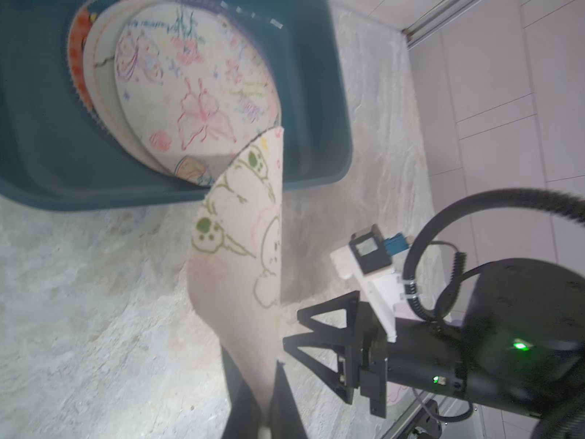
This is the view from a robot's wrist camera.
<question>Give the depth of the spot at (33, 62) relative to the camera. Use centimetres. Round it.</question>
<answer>18 cm</answer>
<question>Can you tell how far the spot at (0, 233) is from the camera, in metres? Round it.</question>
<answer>0.16 m</answer>
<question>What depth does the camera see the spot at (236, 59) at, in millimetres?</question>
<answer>279 mm</answer>
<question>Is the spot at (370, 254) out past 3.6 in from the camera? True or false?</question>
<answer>true</answer>
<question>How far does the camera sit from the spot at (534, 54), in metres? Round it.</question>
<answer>0.51 m</answer>
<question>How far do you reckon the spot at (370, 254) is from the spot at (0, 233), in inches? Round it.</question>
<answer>12 in</answer>
